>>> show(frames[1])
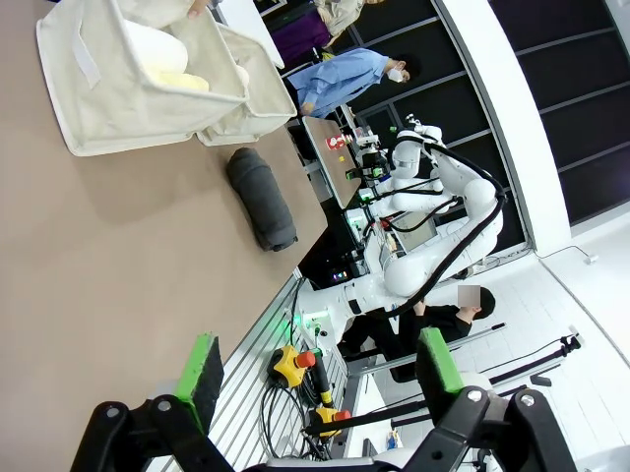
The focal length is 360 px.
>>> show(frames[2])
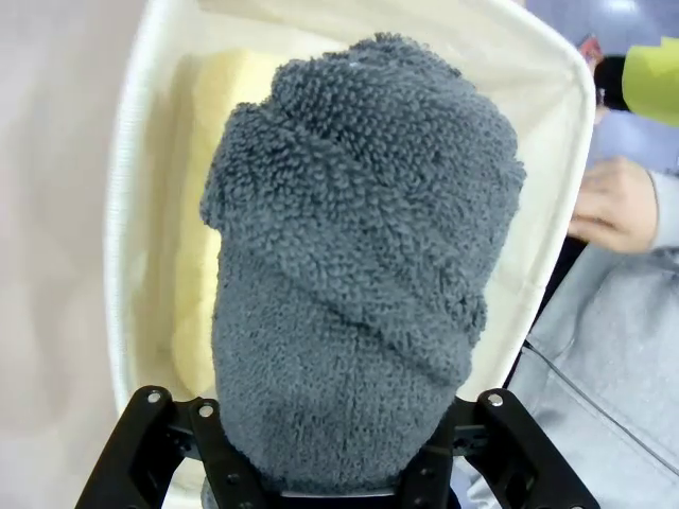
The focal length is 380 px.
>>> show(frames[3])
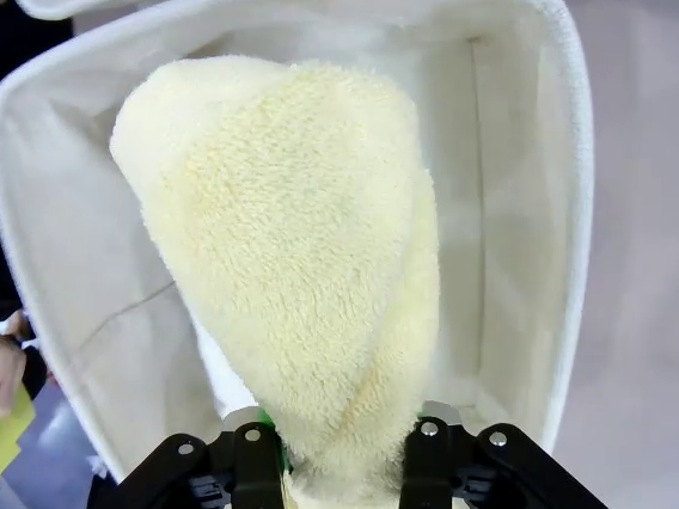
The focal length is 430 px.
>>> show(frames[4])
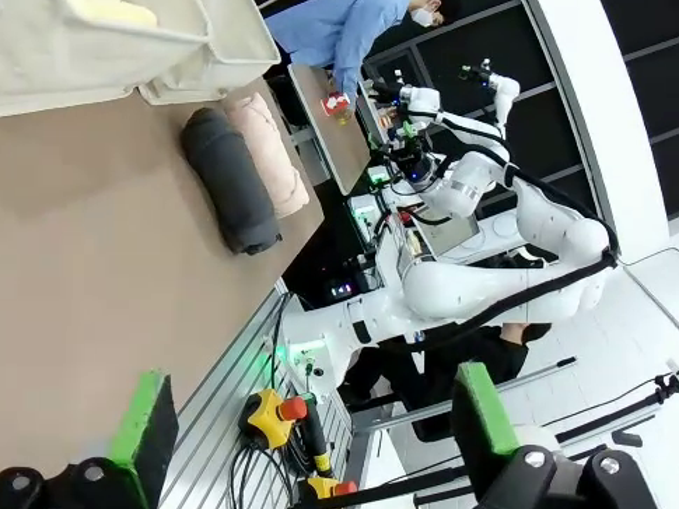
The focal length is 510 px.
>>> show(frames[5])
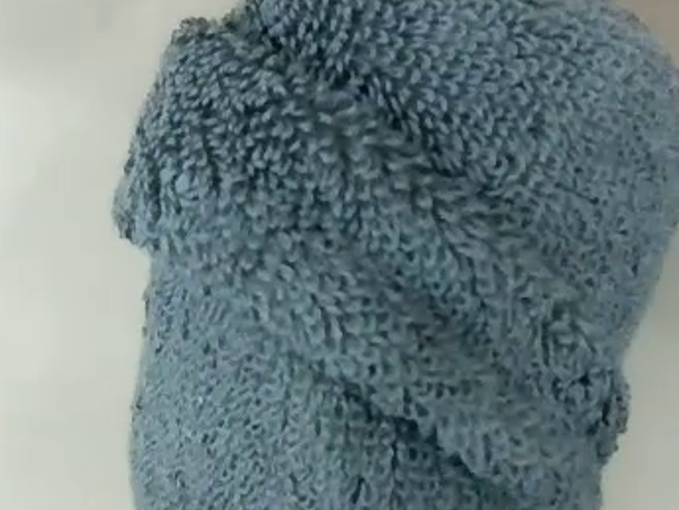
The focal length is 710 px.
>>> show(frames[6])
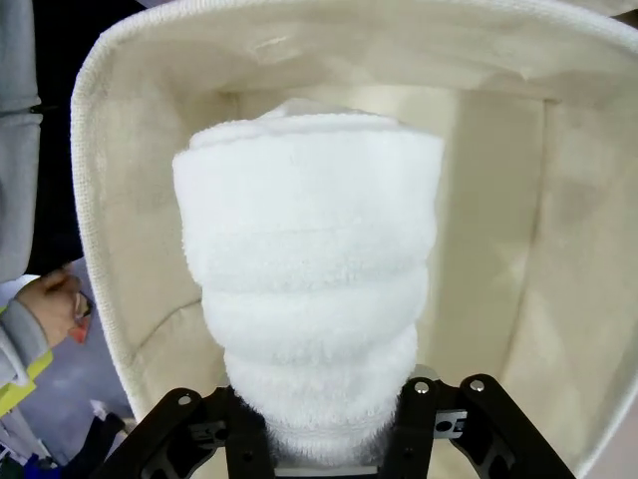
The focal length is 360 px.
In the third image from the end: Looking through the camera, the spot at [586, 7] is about 3.39 m away.
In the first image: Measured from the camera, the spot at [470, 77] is 3.56 m away.
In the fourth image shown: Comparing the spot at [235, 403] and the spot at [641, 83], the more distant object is the spot at [641, 83].
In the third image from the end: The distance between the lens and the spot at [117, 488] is 0.09 m.
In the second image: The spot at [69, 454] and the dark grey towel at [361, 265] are 0.39 m apart.
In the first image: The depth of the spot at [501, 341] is 2.75 m.
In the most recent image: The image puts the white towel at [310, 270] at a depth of 0.08 m.
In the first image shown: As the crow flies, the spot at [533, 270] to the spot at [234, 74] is 3.89 m.
